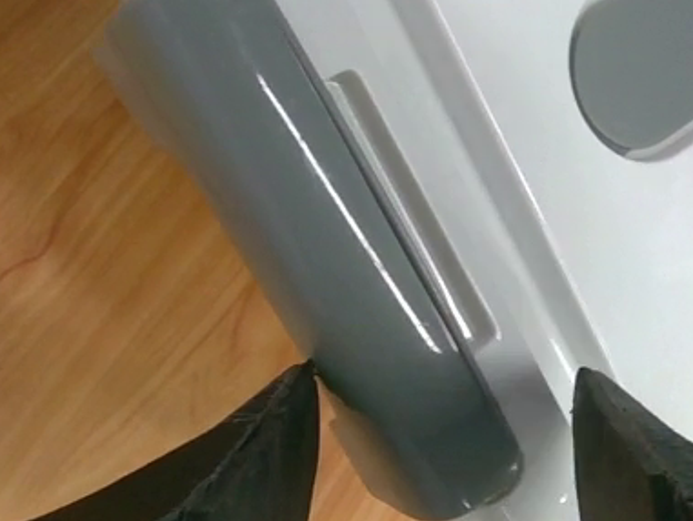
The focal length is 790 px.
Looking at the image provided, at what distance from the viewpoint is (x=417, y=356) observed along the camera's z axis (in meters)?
0.133

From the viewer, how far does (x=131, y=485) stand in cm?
9.3

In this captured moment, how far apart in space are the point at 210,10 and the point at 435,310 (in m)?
0.059

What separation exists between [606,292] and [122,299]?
174 millimetres

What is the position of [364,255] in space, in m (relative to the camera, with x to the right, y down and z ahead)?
(0.003, -0.001, 0.129)

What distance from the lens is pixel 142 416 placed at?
275mm

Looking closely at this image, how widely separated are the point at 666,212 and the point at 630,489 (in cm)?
7.5

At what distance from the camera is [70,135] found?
0.871ft

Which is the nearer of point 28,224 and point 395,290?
point 395,290

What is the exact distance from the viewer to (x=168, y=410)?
27.7 cm

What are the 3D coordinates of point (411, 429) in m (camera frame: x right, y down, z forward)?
(0.012, 0.029, 0.135)

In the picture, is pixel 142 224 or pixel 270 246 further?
pixel 142 224

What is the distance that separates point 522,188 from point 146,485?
8.5cm

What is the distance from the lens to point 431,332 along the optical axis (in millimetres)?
134

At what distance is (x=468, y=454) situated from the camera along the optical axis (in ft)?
0.452

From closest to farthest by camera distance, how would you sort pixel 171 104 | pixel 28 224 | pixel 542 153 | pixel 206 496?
1. pixel 206 496
2. pixel 171 104
3. pixel 542 153
4. pixel 28 224

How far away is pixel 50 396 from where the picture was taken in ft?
0.870

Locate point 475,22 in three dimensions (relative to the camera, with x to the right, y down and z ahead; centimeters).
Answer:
(2.3, -4.2, 14.0)

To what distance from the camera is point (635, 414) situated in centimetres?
11.1

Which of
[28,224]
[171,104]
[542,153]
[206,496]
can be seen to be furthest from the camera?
[28,224]

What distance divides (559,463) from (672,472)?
61 mm
